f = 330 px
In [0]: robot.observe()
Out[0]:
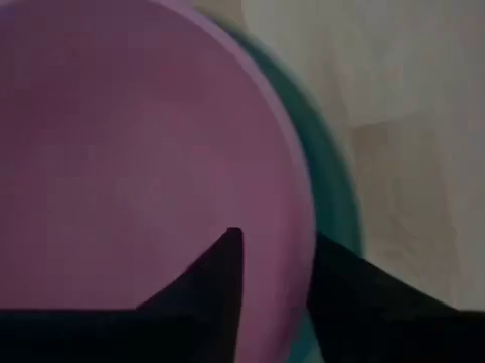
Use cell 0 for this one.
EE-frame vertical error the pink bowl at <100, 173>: up: 11 millimetres
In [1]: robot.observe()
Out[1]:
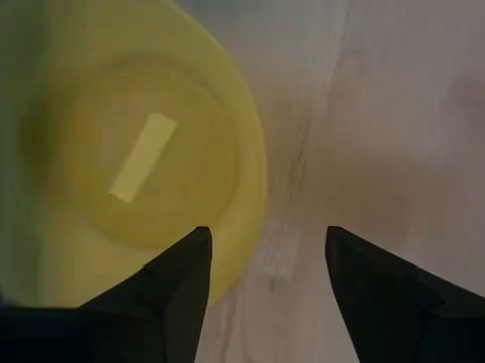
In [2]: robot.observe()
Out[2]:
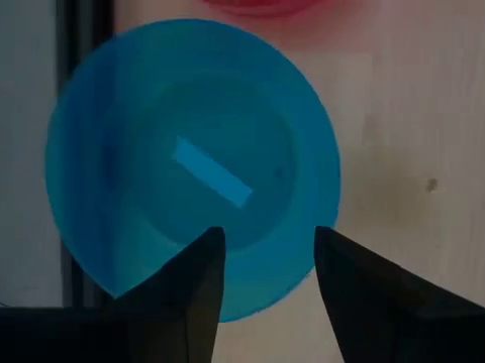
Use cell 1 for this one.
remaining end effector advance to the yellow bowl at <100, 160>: 41 millimetres
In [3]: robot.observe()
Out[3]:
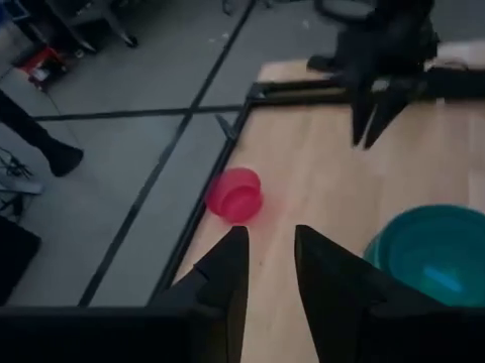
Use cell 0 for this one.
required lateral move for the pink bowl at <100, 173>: left
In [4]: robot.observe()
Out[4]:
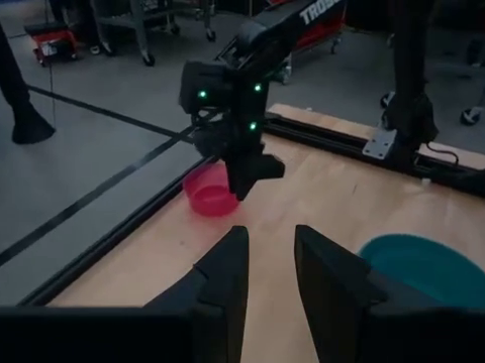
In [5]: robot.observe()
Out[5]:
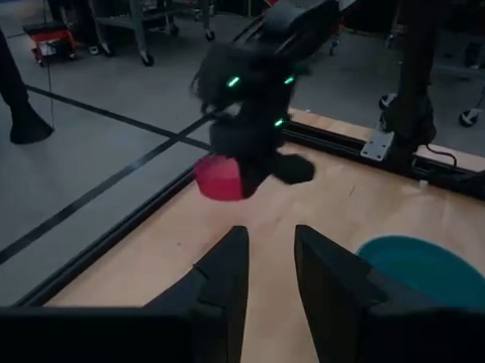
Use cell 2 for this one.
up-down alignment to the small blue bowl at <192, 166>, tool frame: up: 11 millimetres
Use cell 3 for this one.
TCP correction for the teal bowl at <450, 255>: right: 240 millimetres and down: 160 millimetres
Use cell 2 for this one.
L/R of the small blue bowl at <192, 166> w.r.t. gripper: left
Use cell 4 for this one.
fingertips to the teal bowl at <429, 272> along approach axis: 236 millimetres
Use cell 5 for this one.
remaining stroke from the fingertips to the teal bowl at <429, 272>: 235 millimetres
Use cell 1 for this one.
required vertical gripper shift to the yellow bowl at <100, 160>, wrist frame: up: 17 millimetres
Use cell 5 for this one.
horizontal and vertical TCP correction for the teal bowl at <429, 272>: right: 211 millimetres and down: 175 millimetres
